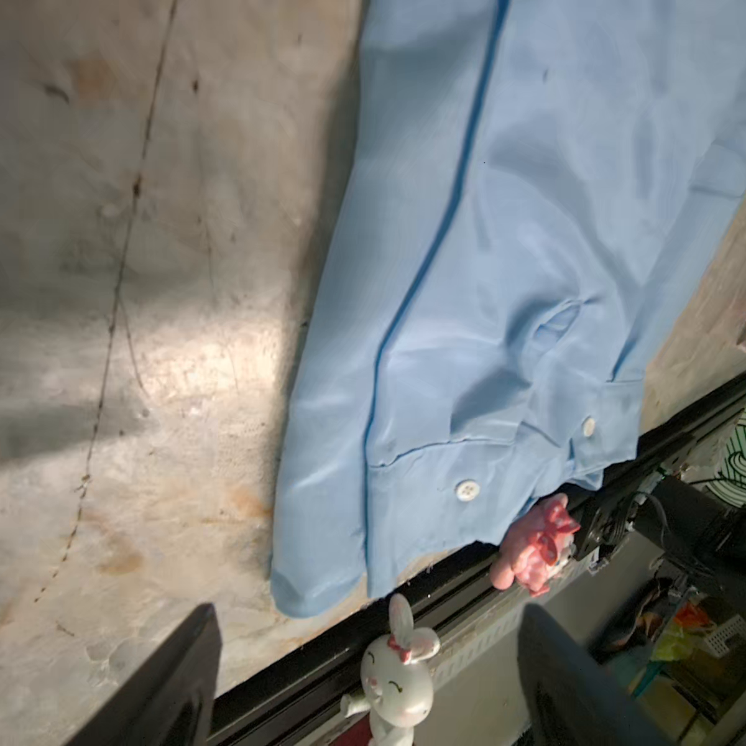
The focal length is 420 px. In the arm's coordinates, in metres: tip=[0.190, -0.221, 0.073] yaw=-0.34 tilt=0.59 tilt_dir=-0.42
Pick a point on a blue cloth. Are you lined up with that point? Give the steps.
Blue cloth: pixel (566, 133)
Going straight down, the gripper lands at: (251, 451)
Error right in the picture ≈ 0.107 m
Error up in the picture ≈ 0.091 m
Picture right, in the arm's axes = (cos(yaw), sin(yaw)) = (cos(-0.34), sin(-0.34)) = (0.943, -0.333)
Picture up, in the arm's axes = (-sin(yaw), cos(yaw)) = (0.333, 0.943)
Move = error right × picture right + error up × picture up = 0.107 × (0.943, -0.333) + 0.091 × (0.333, 0.943) = (0.131, 0.050) m
New position = tip + move = (0.190, -0.221) + (0.131, 0.050) = (0.321, -0.171) m
Distance to move = √(0.131² + 0.050²) = 0.140 m
Lined up (within 0.02 m)? 0.140 ≥ 0.02, so no
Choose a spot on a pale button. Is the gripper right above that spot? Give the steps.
Pale button: pixel (466, 490)
Going straight down, the gripper lands at: (251, 451)
Error right in the picture ≈ 0.092 m
Error up in the picture ≈ -0.049 m
Picture right, in the arm's axes = (cos(yaw), sin(yaw)) = (cos(-0.34), sin(-0.34)) = (0.943, -0.333)
Picture up, in the arm's axes = (-sin(yaw), cos(yaw)) = (0.333, 0.943)
Move = error right × picture right + error up × picture up = 0.092 × (0.943, -0.333) + (-0.049) × (0.333, 0.943) = (0.070, -0.077) m
New position = tip + move = (0.190, -0.221) + (0.070, -0.077) = (0.260, -0.298) m
Distance to move = √(0.070² + (-0.077)²) = 0.104 m
Lined up (within 0.02 m)? 0.104 ≥ 0.02, so no
